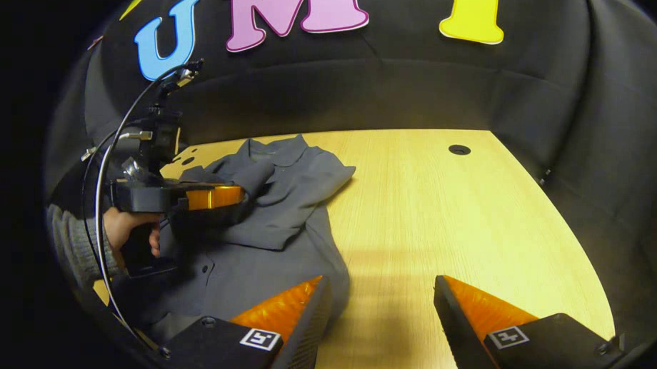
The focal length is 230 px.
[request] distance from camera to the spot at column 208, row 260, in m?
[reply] 0.313 metres
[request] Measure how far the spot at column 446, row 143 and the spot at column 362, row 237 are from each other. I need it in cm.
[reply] 36.2 centimetres
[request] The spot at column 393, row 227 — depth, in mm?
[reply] 314 millimetres
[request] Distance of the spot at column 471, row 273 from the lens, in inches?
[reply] 8.6 inches
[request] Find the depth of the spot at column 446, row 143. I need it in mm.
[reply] 495 millimetres
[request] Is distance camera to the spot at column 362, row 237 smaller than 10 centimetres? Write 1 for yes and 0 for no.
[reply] 0
